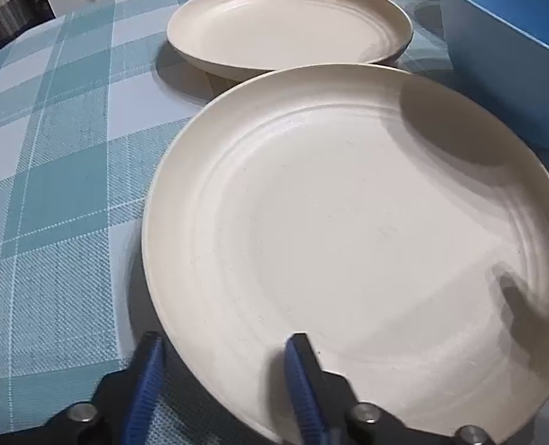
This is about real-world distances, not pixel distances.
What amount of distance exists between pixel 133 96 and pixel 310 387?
0.913ft

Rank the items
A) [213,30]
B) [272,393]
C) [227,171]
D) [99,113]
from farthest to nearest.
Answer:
[213,30]
[99,113]
[227,171]
[272,393]

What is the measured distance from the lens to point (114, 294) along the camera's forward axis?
0.180 m

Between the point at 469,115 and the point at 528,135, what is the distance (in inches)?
2.35

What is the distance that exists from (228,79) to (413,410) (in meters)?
0.268

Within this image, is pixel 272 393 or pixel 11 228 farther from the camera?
pixel 11 228

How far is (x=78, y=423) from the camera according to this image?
62 millimetres

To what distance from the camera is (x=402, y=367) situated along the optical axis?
0.148m

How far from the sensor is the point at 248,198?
19.7cm

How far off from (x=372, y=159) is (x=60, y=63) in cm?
36.3

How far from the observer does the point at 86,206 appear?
216 mm

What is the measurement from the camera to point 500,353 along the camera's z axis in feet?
0.468

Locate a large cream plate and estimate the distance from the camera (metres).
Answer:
[360, 243], 0.185 metres

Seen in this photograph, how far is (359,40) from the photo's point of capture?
1.057 feet

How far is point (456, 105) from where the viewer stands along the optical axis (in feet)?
0.698

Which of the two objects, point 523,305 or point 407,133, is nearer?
point 523,305

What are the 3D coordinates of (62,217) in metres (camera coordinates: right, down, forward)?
(-0.138, -0.005, 0.212)

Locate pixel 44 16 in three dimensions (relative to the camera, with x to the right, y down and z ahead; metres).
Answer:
(-1.263, -1.231, 1.557)
